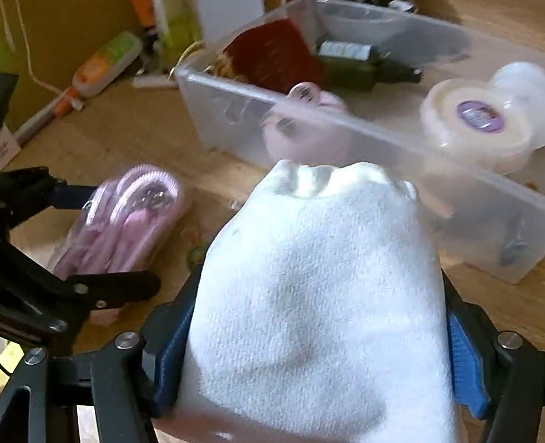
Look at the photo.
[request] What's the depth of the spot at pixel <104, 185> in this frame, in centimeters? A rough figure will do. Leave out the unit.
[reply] 23
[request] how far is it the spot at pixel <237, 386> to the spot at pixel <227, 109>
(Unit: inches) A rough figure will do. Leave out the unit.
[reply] 7
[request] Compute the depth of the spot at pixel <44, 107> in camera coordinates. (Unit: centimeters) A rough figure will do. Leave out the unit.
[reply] 37
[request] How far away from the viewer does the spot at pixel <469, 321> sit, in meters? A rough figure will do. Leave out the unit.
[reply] 0.08
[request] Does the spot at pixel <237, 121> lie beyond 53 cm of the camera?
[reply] no
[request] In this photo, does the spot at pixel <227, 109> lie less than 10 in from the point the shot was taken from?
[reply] yes
